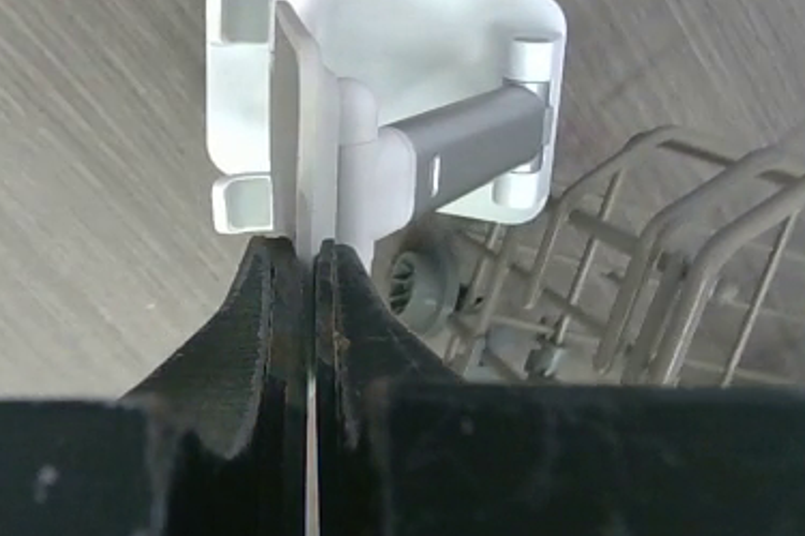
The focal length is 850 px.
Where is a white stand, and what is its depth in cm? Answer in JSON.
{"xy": [372, 106], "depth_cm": 15.8}
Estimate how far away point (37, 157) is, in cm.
29.3
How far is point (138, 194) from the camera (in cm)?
30.6
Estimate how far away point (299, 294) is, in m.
0.131
